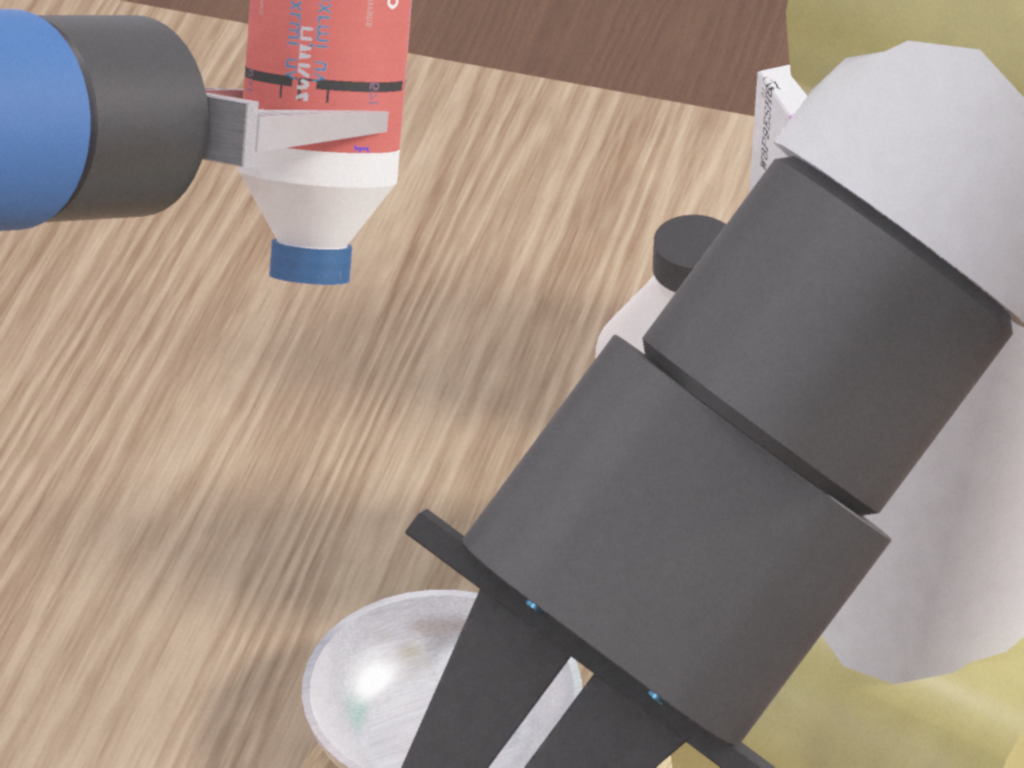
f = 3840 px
The bottle at (325, 76) and the point at (369, 722) sit about 0.24 meters from each other.
The straight-line distance between the point at (753, 74) and the point at (637, 317) is 1.89 meters.
A string stretched from the point at (55, 56) to the point at (365, 696) would measure 0.29 meters.
